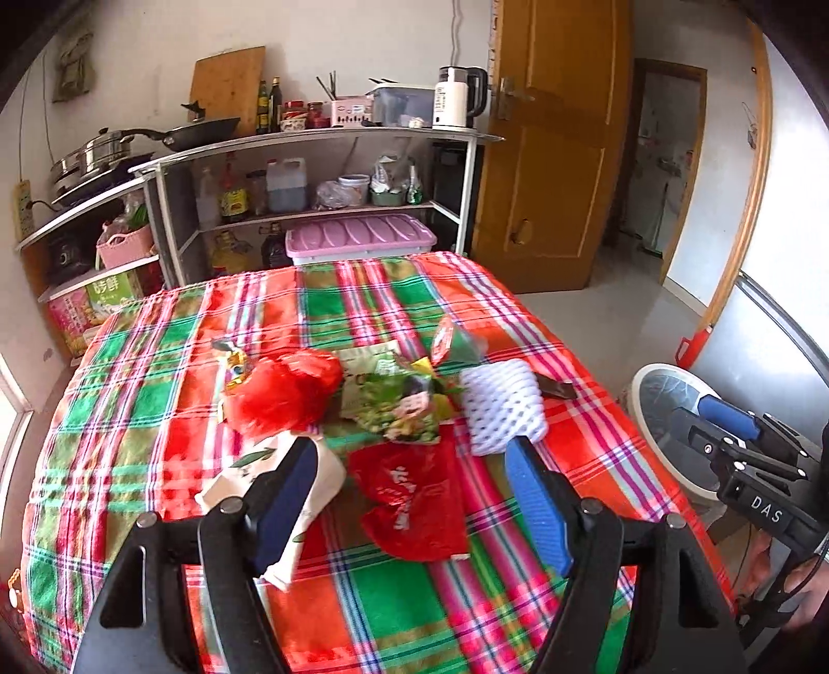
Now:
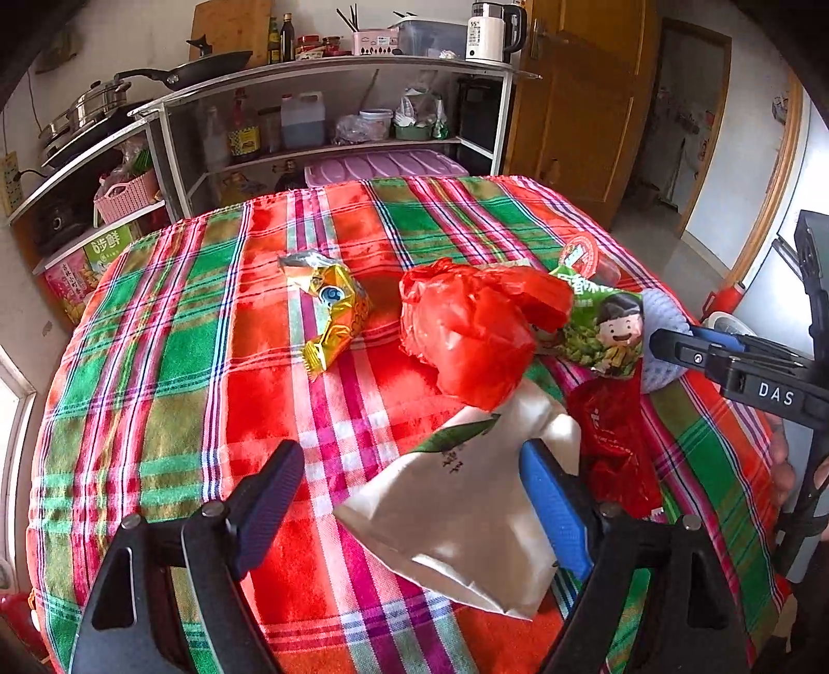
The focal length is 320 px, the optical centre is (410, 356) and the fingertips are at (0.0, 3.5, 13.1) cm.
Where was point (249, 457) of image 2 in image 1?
[173, 470]
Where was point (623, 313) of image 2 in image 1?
[417, 391]
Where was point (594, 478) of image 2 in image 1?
[371, 518]
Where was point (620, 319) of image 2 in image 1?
[415, 395]
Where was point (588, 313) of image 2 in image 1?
[393, 391]
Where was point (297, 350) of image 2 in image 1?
[214, 408]
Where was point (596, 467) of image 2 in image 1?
[372, 511]
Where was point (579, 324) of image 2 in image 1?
[381, 401]
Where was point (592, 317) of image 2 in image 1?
[396, 394]
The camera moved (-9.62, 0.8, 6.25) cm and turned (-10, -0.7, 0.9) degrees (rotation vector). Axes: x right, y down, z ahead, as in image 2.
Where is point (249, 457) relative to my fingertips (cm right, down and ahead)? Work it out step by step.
Match in image 1: (173, 470)
Lens distortion: too large to triangulate
Estimated depth ≈ 12.7 cm
Right of the camera ≈ -7.3 cm
Down from the camera ≈ 4.6 cm
Offset = (right, down, depth) − fingertips = (-7.3, 4.6, 12.7) − (0.0, 3.5, 13.1) = (-7.3, 1.1, -0.4) cm
Between the fingers? no
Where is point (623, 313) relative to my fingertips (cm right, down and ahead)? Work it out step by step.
Match in image 1: (417, 391)
Lens distortion: too large to triangulate
Estimated depth ≈ 12.8 cm
Right of the camera ≈ 10.2 cm
Down from the camera ≈ -2.1 cm
Offset = (right, down, depth) − fingertips = (10.2, -2.1, 12.8) − (0.0, 3.5, 13.1) = (10.2, -5.6, -0.3) cm
Between the fingers? no
